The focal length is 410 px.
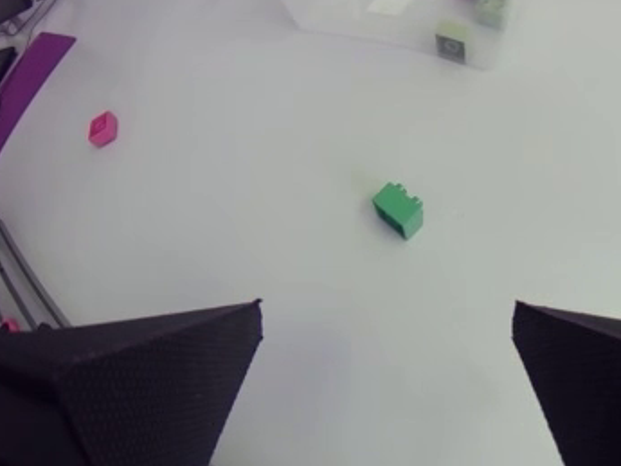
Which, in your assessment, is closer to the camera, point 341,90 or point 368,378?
point 368,378

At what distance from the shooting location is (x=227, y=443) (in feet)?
0.946

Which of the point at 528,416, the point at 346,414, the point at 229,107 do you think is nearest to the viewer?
the point at 528,416

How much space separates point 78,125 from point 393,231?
1.516 ft

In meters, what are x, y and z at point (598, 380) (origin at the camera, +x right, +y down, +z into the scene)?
(0.050, 0.028, 0.057)

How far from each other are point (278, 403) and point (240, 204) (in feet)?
0.561

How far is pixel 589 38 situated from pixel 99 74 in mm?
643

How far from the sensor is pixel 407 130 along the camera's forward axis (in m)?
0.333

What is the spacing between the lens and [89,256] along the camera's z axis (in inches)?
15.80

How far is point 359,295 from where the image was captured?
0.977ft

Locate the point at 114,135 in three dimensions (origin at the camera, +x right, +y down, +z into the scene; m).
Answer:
(-0.244, -0.111, 0.449)

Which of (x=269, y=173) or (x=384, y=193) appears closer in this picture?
(x=384, y=193)

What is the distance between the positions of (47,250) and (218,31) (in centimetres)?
34.5

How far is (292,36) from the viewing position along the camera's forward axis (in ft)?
1.378

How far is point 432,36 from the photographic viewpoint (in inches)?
12.99

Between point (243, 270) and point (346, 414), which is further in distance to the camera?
point (243, 270)

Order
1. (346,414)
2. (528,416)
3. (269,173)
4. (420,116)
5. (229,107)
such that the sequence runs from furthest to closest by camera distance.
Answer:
(229,107)
(269,173)
(420,116)
(346,414)
(528,416)

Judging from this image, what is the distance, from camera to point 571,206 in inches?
10.50

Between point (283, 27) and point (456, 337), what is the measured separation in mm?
376

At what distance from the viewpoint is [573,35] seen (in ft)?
1.036

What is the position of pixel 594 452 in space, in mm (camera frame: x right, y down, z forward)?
(51, 44, 56)

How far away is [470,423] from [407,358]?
6.4cm

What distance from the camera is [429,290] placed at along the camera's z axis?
0.926 ft
